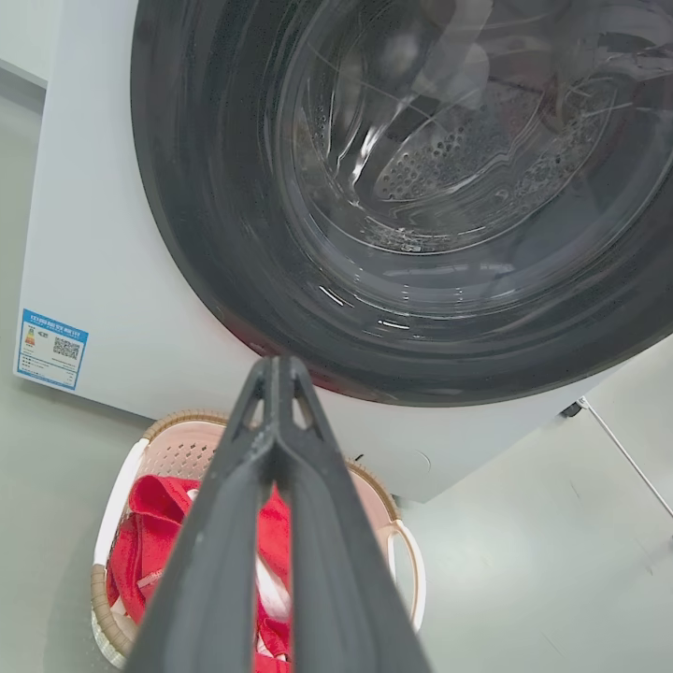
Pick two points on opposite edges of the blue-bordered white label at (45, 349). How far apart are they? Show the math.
True size ≈ 7.1 cm
Opposite edges: (20, 340), (81, 362)
Size in the image = √((81 - 20)² + (362 - 340)²) = 65 px
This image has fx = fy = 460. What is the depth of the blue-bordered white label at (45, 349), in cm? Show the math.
Depth = focal length · true size / size in the image = 460 · 7.1 / 65 = 50.2 cm
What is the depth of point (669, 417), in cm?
157.1
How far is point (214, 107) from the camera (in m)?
0.310
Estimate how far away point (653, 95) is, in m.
0.305
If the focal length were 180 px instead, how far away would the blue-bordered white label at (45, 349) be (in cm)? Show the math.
Depth = focal length · true size / size in the image = 180 · 7.1 / 65 = 19.7 cm
